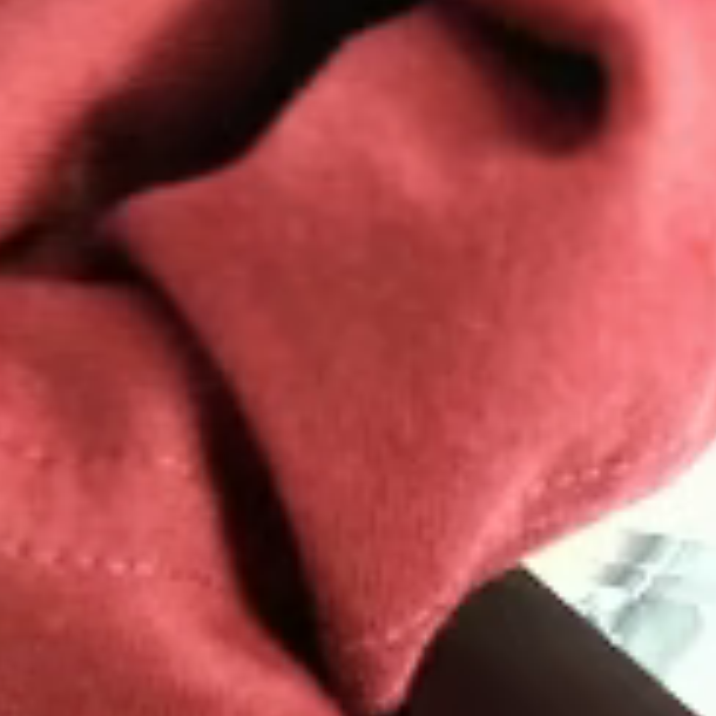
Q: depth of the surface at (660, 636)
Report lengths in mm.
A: The surface at (660, 636) sits about 463 mm away.
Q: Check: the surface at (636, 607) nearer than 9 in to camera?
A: No
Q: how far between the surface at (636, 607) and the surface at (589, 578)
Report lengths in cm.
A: Looks like 3.2 cm.
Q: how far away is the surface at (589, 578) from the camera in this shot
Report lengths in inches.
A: It's 17.2 in away.
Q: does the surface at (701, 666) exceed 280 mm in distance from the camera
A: Yes
